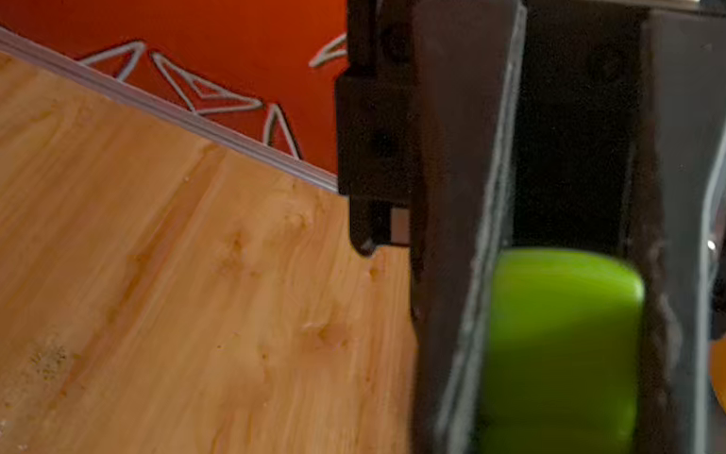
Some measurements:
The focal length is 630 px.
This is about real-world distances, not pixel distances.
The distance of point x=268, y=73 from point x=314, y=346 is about 28.7cm.
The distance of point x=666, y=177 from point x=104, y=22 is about 69.9cm.
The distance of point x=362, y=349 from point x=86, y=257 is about 20.8cm.
